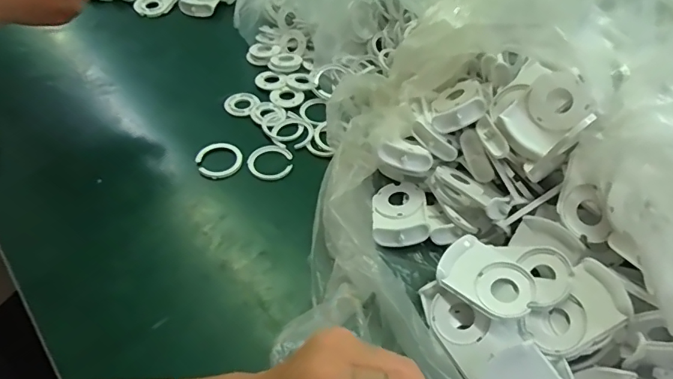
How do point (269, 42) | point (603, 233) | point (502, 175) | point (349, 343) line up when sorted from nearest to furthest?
point (349, 343), point (603, 233), point (502, 175), point (269, 42)

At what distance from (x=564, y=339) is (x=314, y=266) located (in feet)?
0.748

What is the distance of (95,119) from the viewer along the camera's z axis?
0.599m

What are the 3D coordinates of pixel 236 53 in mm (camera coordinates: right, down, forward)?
(-151, -205, 705)

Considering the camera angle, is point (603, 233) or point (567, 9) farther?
point (567, 9)

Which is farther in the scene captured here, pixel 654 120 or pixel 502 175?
pixel 502 175

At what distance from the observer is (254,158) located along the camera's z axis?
555 mm

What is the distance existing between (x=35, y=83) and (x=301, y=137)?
1.146 feet

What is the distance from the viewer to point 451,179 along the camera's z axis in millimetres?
474

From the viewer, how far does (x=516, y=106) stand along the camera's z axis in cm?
42.8

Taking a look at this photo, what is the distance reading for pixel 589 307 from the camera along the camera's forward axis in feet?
1.196

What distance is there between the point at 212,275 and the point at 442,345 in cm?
21.7

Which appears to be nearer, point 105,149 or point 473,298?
point 473,298

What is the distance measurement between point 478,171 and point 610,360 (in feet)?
0.701

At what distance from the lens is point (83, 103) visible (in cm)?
61.3

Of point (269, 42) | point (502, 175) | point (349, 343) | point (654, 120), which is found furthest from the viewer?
point (269, 42)

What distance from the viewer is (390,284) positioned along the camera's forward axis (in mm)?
406

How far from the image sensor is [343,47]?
672 mm

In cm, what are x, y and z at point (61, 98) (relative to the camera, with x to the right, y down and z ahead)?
(-35.0, -11.6, 61.4)

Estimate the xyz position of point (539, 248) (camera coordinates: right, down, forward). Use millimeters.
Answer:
(183, 53, 409)

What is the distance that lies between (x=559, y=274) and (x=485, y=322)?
0.249 ft

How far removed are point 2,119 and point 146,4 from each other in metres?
0.303

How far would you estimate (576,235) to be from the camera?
399 millimetres
